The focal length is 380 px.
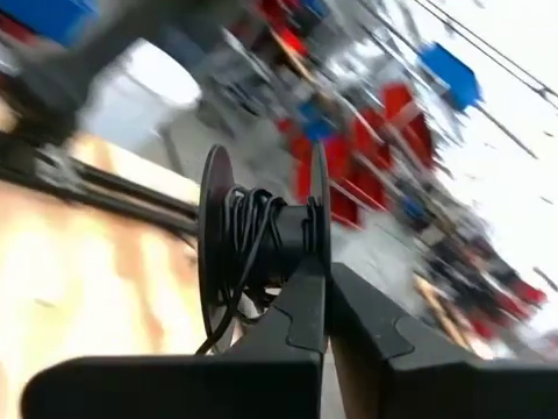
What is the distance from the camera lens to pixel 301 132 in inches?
142.32

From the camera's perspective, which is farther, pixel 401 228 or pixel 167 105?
pixel 401 228

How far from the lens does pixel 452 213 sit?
12.517ft

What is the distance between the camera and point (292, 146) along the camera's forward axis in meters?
3.631

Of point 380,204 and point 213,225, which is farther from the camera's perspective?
point 380,204

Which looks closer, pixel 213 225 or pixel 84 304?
pixel 213 225

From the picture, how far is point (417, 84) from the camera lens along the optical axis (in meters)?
3.113

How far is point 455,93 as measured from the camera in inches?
114.04

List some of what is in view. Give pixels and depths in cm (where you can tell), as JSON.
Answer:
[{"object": "spool", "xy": [263, 227], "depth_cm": 12.0}, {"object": "strand", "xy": [221, 327]}]

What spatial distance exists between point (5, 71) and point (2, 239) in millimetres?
189

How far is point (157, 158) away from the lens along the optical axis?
2452mm

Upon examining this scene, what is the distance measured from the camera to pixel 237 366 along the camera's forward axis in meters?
0.035

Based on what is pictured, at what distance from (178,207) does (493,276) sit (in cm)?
376.0

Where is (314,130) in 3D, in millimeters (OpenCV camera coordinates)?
(339, -745, 3567)

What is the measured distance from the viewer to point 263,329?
0.065 meters

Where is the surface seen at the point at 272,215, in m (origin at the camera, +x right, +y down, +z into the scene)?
(-0.002, 0.002, 0.123)

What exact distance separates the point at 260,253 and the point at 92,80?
1.439 ft

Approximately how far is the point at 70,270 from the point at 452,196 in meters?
3.911
